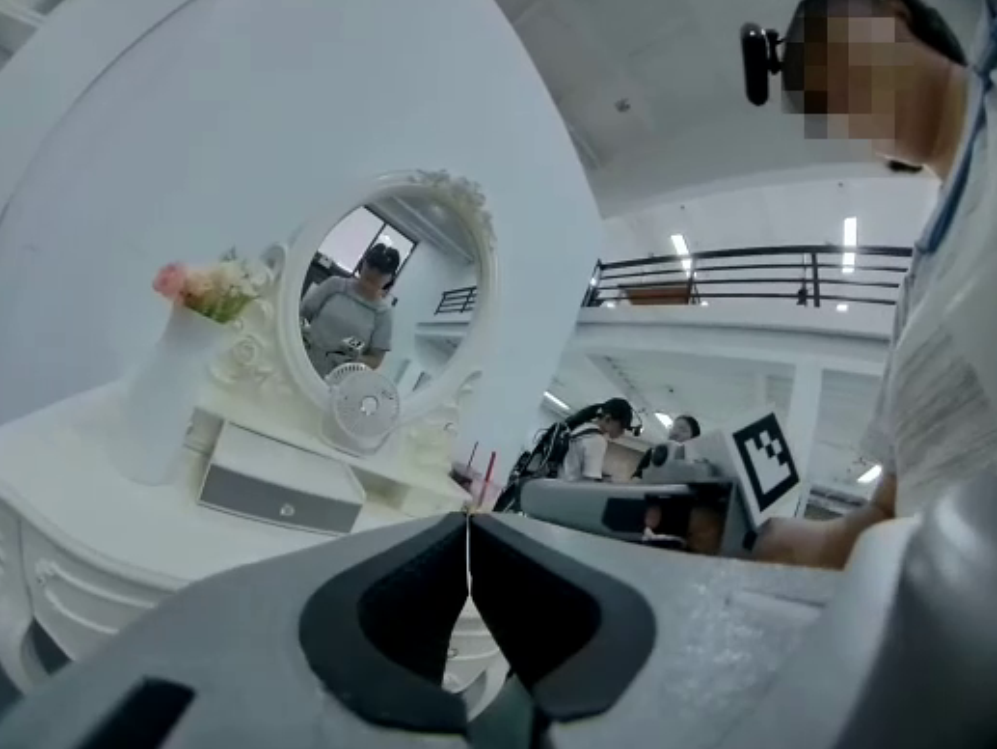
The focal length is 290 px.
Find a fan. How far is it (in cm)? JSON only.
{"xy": [361, 414], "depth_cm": 59.3}
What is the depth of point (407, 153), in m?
0.648
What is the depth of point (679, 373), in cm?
316.1
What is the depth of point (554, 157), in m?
0.947
